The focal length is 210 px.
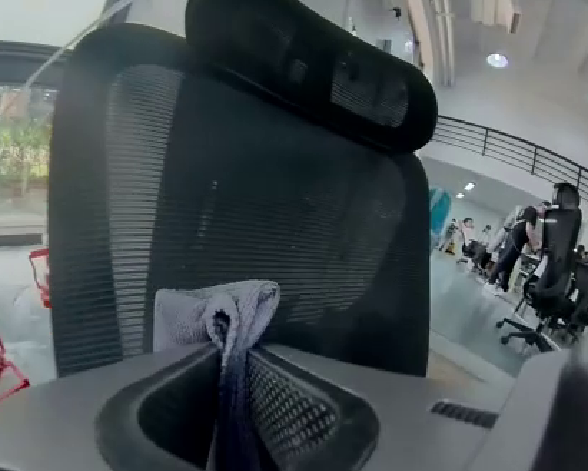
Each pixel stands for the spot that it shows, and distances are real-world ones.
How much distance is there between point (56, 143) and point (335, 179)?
29.8 cm

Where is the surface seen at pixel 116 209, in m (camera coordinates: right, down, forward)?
(-0.130, -0.020, 0.126)

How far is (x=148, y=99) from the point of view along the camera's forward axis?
0.14m

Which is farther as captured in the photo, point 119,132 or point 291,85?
point 291,85

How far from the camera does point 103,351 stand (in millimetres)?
103

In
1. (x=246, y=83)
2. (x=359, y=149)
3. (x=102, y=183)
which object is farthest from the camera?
(x=359, y=149)

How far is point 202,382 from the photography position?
7.7 centimetres

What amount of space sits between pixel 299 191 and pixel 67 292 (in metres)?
0.24

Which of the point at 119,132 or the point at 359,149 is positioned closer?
the point at 119,132

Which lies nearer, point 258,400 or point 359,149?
point 258,400

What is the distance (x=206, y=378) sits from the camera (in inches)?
3.16

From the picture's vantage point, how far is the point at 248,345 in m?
0.09

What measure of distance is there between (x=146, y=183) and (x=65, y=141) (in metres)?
0.07

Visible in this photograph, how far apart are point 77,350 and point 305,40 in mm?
352

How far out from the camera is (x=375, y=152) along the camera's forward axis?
13.16 inches

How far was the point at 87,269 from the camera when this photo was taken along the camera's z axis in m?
0.10

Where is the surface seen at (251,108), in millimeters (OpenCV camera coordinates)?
(-38, -133, 206)

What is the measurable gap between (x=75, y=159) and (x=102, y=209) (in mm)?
44

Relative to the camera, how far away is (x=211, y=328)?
0.307 feet

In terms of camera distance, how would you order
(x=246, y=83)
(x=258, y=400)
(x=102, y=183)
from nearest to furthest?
(x=258, y=400) → (x=102, y=183) → (x=246, y=83)

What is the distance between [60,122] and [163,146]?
0.09m

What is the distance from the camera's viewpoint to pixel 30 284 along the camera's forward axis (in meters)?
0.30

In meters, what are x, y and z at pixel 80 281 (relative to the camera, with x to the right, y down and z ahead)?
(-0.143, 0.033, 0.101)
